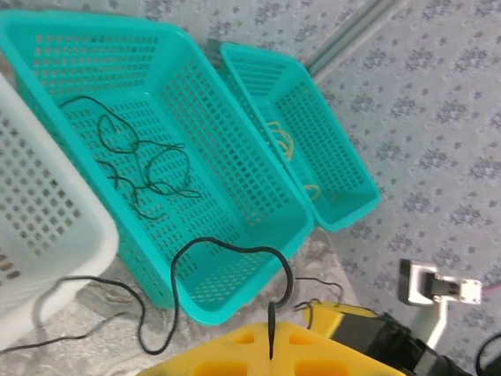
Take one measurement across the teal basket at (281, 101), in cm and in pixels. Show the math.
Actual size ≈ 35.5 cm
Opposite edges: (246, 46), (358, 219)
Size in the image = √((358 - 246)² + (219 - 46)²) = 206 px
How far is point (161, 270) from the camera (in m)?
0.30
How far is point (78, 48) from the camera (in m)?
0.39
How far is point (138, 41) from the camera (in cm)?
44.7
